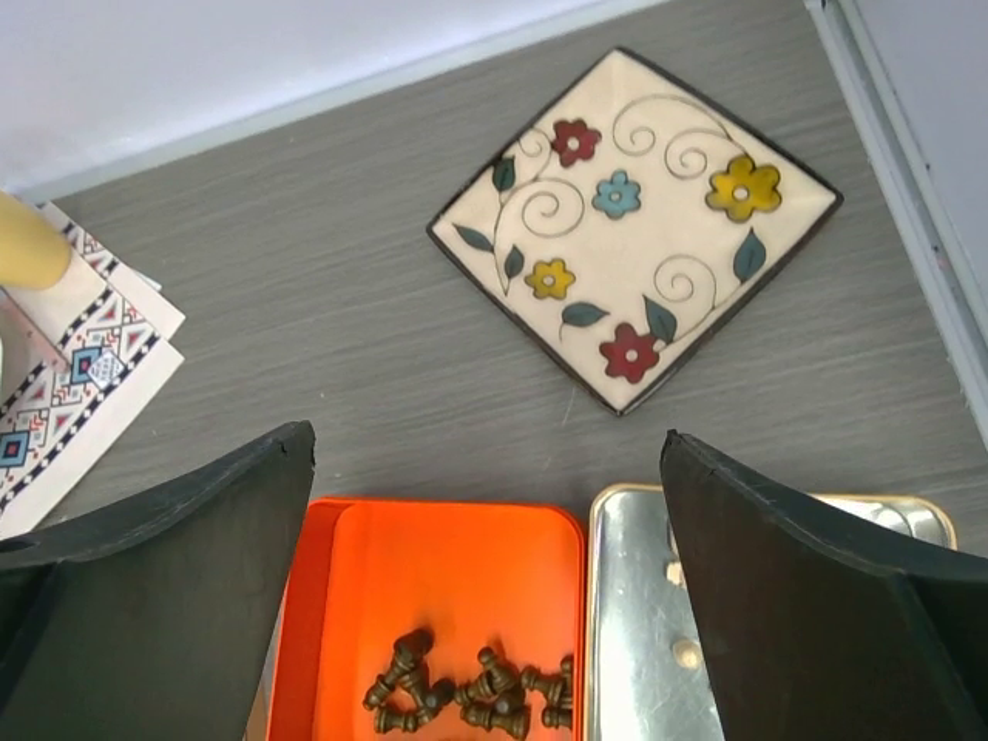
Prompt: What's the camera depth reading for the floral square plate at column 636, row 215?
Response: 43.1 centimeters from the camera.

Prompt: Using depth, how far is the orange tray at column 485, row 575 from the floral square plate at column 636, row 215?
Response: I get 27.0 centimeters.

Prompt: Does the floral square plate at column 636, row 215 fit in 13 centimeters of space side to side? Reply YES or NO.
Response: NO.

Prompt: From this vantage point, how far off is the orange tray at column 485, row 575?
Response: Somewhere near 39.9 centimeters.

